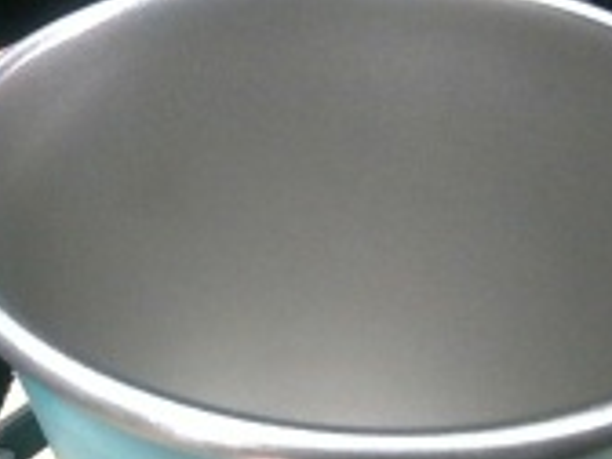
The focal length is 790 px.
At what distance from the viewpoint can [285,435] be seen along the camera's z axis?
51 millimetres

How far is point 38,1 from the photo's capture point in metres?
1.209

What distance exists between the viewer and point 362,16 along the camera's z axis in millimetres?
109

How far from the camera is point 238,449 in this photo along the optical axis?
0.051 metres

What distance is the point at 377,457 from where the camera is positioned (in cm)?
5.1

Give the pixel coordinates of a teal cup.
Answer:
(355,366)

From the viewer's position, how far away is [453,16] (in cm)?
10.5
